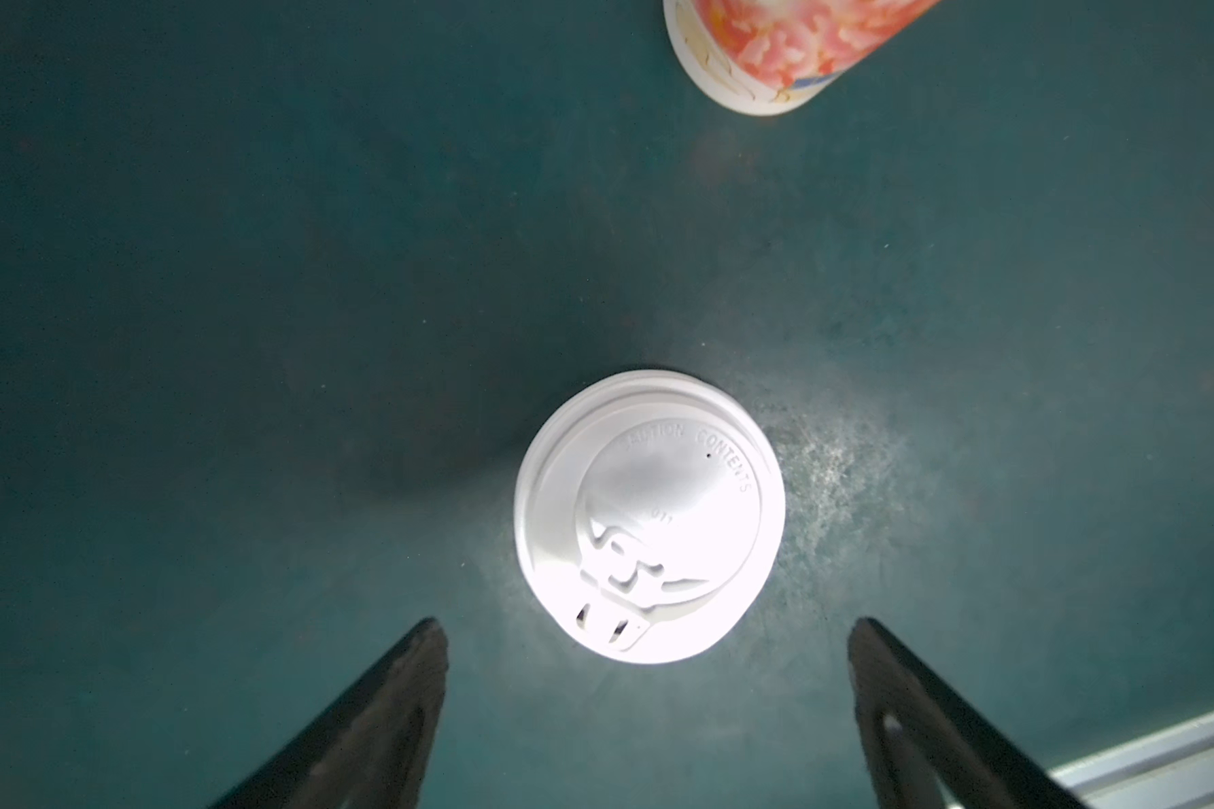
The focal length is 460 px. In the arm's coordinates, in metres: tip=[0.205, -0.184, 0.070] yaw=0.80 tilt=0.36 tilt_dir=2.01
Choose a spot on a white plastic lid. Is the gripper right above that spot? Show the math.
White plastic lid: pixel (650, 485)
Going straight down, the gripper lands at: (626, 544)
Gap right in the picture: about 0.008 m
Gap up in the picture: about 0.018 m
Picture right, in the arm's axes = (cos(yaw), sin(yaw)) = (cos(0.80), sin(0.80)) = (0.697, 0.717)
Picture up, in the arm's axes = (-sin(yaw), cos(yaw)) = (-0.717, 0.697)
Move = gap right * picture right + gap up * picture up = 0.008 * (0.697, 0.717) + 0.018 * (-0.717, 0.697) = (-0.007, 0.018) m
New position = tip + move = (0.205, -0.184) + (-0.007, 0.018) = (0.198, -0.166) m
Length of the move = sqrt((-0.007)^2 + 0.018^2) = 0.019 m
Lined up (within 0.02 m)? 0.019 < 0.02, so yes
